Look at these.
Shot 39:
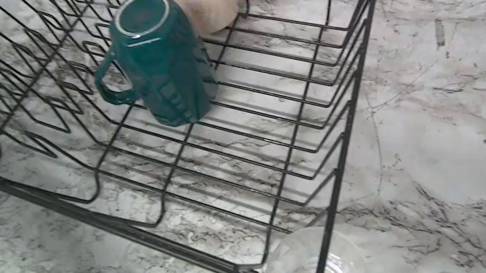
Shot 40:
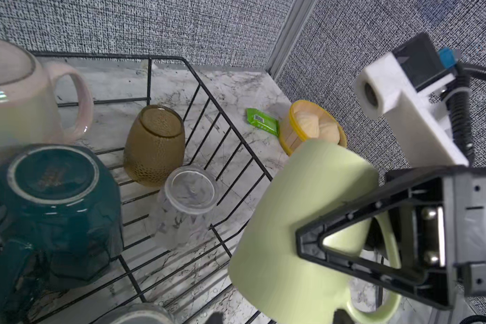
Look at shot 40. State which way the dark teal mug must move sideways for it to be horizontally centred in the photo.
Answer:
right
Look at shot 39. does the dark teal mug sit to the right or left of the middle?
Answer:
left
